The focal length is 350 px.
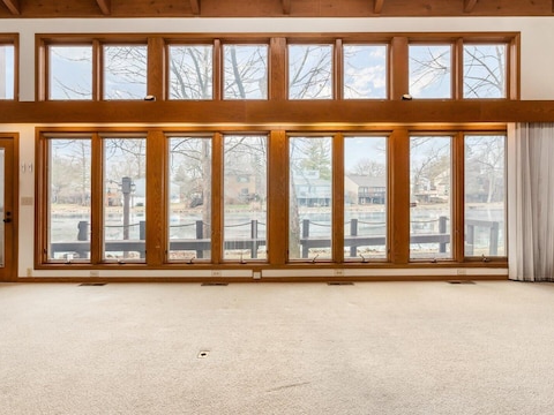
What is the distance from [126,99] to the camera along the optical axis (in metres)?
5.19

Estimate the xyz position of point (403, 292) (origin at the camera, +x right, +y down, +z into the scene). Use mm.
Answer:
(1713, 1150, 4707)

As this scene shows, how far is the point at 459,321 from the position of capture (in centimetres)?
357

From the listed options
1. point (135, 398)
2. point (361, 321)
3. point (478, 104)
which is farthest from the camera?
point (478, 104)

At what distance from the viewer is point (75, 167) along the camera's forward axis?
544cm

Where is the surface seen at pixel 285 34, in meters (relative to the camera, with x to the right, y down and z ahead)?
(0.13, -2.63, 5.25)

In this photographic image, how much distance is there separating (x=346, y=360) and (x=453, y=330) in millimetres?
1295

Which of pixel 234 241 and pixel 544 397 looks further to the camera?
pixel 234 241

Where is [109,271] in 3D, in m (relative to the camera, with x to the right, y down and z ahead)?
(-2.59, 0.99, 5.32)

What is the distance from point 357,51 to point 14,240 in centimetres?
605

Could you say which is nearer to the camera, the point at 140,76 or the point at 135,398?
the point at 135,398

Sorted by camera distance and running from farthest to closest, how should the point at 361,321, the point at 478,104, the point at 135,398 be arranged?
1. the point at 478,104
2. the point at 361,321
3. the point at 135,398

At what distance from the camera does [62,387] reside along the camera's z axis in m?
2.29

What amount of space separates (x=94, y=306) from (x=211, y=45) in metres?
4.09

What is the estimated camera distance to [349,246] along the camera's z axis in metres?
5.48

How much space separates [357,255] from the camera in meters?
5.48

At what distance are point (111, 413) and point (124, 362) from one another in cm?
65

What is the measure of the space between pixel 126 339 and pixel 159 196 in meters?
2.64

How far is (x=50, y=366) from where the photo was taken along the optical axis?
259cm

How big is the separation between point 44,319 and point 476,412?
3939 millimetres

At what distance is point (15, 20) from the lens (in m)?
5.23

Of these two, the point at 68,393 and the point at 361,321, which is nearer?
the point at 68,393

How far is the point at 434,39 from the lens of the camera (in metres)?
5.36
